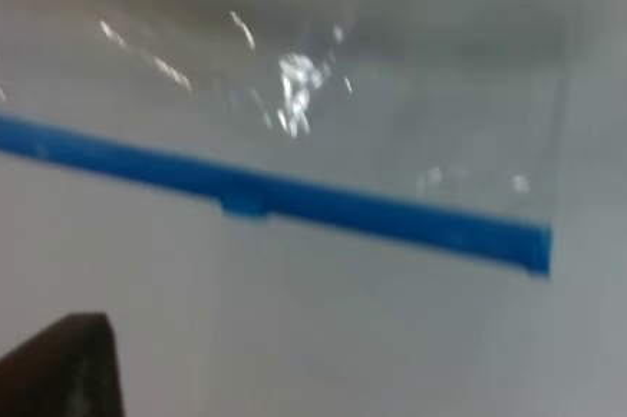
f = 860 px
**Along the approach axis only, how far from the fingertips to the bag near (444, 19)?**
13.0 cm

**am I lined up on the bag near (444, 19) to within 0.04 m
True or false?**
true

